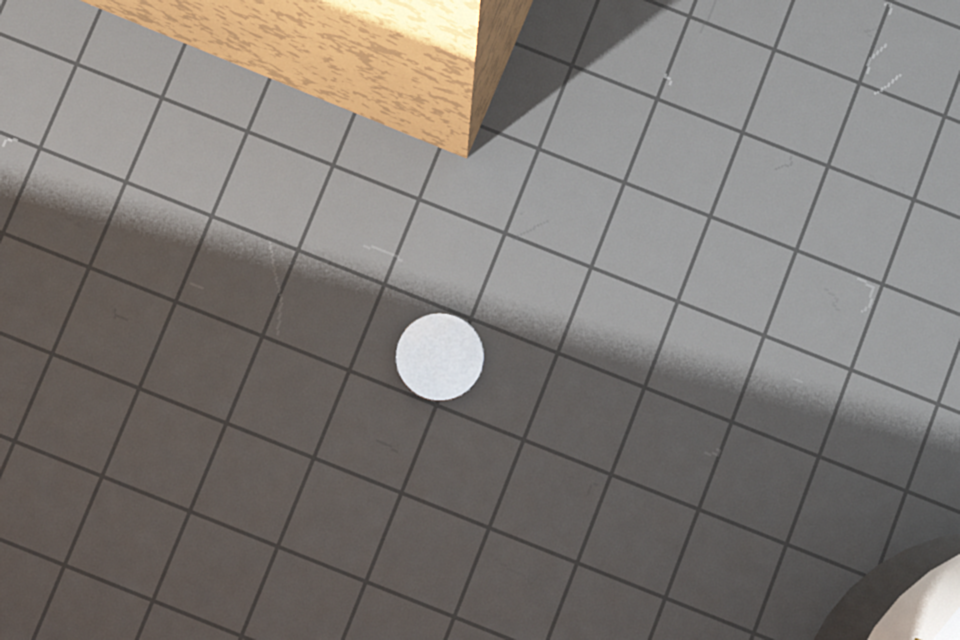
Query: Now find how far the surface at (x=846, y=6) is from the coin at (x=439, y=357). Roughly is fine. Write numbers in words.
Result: Five inches.
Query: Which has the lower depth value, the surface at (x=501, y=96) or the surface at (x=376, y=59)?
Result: The surface at (x=376, y=59).
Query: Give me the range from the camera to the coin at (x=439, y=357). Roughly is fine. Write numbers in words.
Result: Fourteen inches.
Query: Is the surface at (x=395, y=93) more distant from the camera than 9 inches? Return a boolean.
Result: True
